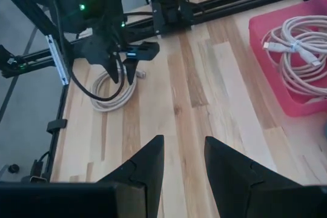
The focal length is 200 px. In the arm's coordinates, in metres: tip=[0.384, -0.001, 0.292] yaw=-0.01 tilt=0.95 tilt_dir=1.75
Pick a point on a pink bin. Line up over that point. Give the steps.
Pink bin: pixel (311, 54)
Going straight down, the gripper lands at: (213, 206)
Gap right in the image: about 0.214 m
Gap up in the image: about 0.241 m
Image right, in the arm's axes = (cos(yaw), sin(yaw)) = (cos(-0.01), sin(-0.01)) = (1.000, -0.010)
Image up, in the arm's axes = (-sin(yaw), cos(yaw)) = (0.010, 1.000)
Move = gap right * image right + gap up * image up = 0.214 * (1.000, -0.010) + 0.241 * (0.010, 1.000) = (0.216, 0.239) m
Goal = tip + move = (0.384, -0.001) + (0.216, 0.239) = (0.600, 0.238) m
Length of the move = sqrt(0.216^2 + 0.239^2) = 0.322 m
Lined up to begin with (within 0.02 m)? 0.322 >= 0.02, so no
